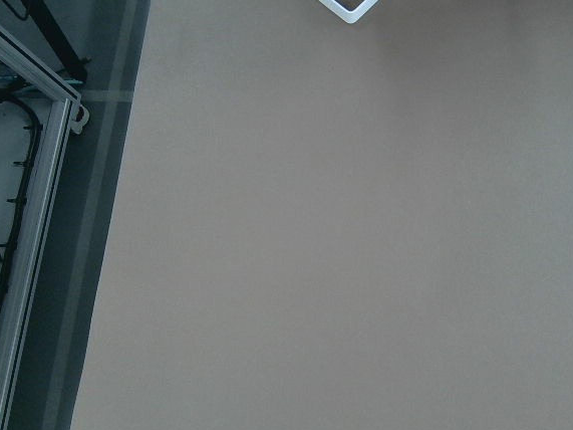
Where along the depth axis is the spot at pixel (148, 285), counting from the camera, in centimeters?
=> 35.2cm or so.
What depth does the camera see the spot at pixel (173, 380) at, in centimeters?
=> About 33.4cm from the camera.
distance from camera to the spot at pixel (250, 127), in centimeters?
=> Depth: 37.0cm.
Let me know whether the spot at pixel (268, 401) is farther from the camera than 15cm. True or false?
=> True.
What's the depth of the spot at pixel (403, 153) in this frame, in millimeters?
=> I'd say 348mm.
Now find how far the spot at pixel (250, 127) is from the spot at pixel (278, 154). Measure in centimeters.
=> roughly 3.3cm
